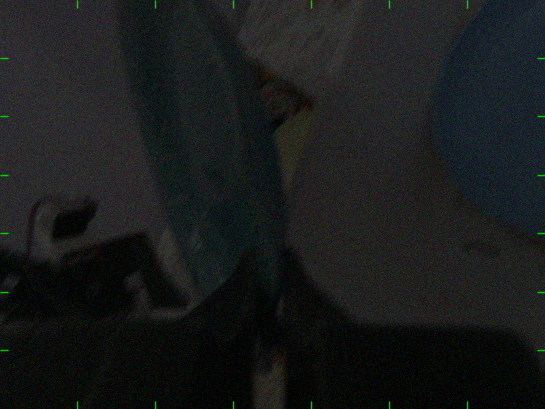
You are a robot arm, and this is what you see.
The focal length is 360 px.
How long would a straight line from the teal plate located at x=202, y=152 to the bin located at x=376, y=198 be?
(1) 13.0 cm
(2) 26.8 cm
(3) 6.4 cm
(1)

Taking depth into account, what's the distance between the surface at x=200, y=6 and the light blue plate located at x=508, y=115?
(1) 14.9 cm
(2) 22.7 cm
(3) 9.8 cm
(2)

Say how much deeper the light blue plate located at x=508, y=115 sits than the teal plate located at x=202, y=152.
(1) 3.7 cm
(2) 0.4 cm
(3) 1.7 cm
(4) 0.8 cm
(1)

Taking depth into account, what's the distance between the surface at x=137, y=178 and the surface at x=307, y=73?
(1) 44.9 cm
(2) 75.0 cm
(1)

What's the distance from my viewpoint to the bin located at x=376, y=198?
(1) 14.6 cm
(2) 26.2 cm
(2)

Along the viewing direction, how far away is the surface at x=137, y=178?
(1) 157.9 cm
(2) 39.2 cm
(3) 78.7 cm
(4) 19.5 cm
(3)

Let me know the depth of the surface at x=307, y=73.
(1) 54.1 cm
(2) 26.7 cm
(1)

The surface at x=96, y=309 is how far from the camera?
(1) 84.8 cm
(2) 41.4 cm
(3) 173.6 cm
(2)

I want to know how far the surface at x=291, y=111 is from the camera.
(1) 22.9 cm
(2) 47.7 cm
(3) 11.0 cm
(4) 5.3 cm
(2)

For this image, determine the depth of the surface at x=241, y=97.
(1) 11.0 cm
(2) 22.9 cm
(1)

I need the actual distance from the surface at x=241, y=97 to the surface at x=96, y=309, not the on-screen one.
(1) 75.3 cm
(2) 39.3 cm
(2)

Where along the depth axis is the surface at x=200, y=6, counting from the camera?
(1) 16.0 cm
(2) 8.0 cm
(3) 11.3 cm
(3)

